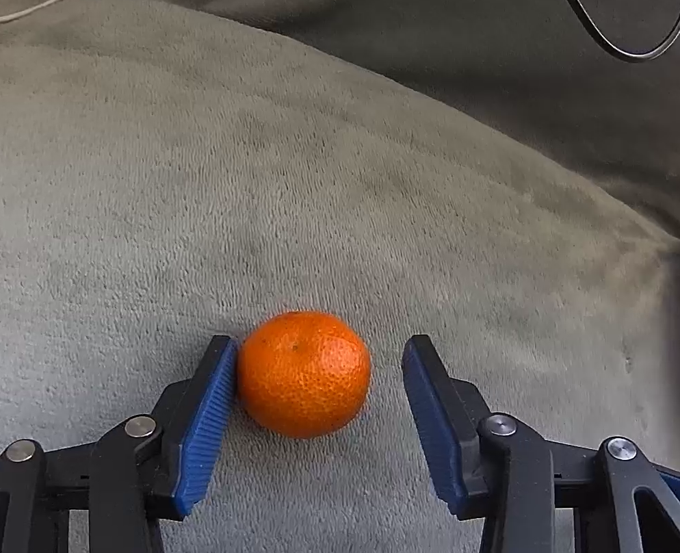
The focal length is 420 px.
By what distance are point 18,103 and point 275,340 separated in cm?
13.2

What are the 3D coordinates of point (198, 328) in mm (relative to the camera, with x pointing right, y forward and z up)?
(-43, 122, -16)

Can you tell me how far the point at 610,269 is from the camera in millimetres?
213

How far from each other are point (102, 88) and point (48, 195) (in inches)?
1.91

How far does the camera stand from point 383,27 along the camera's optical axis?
19.7 centimetres

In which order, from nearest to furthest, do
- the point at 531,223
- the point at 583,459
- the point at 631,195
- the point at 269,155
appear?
the point at 583,459 → the point at 269,155 → the point at 531,223 → the point at 631,195

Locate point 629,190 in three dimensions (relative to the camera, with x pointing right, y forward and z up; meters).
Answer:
(0.228, 0.268, 0.061)

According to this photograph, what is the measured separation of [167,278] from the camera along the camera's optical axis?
0.12m

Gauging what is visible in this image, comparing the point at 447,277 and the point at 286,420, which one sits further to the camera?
the point at 447,277

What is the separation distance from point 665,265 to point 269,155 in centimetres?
28.5

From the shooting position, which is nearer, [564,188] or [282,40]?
[282,40]

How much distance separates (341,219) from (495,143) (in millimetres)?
106

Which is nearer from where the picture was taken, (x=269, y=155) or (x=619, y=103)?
(x=269, y=155)

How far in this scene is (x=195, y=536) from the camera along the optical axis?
102 millimetres

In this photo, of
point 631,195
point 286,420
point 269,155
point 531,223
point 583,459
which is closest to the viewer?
point 583,459

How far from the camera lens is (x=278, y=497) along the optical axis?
0.380 feet

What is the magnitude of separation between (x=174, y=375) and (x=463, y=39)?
0.691ft

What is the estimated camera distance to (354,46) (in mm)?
204

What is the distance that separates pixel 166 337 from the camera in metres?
0.12

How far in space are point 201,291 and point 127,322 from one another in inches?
1.00

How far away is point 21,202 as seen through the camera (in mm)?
108

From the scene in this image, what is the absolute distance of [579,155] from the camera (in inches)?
9.91

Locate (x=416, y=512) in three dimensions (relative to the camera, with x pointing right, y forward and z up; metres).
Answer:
(0.027, 0.130, -0.084)
